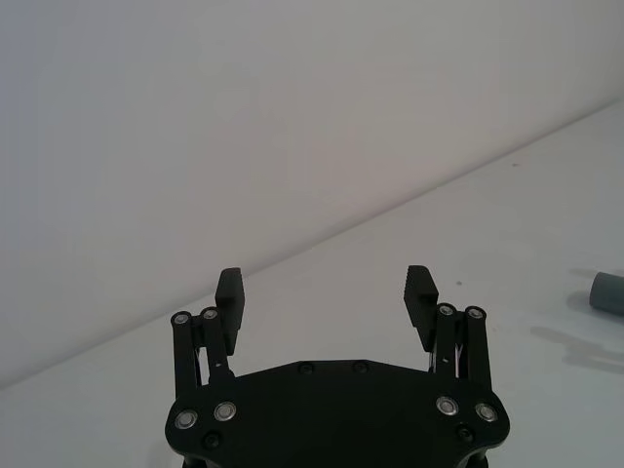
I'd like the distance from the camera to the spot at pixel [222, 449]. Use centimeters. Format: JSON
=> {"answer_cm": 9.0}
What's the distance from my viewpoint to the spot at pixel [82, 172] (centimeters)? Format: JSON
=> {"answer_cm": 32.0}
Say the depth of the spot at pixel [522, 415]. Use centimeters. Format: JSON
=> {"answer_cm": 23.5}
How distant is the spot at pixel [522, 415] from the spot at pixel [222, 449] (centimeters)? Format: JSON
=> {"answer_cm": 21.8}
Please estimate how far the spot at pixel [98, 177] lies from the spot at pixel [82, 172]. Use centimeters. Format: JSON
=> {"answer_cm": 1.3}
